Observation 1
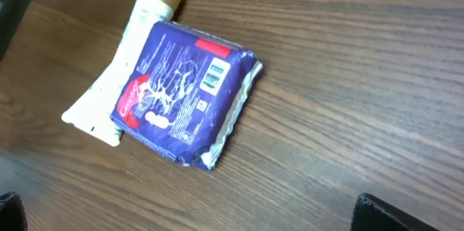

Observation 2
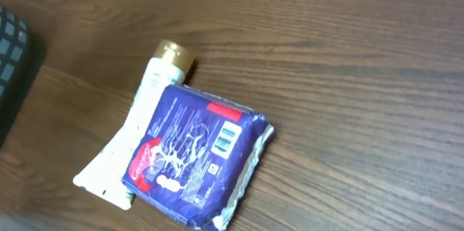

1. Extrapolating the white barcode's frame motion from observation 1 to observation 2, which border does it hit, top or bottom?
bottom
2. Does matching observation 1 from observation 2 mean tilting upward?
no
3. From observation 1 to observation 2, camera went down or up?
up
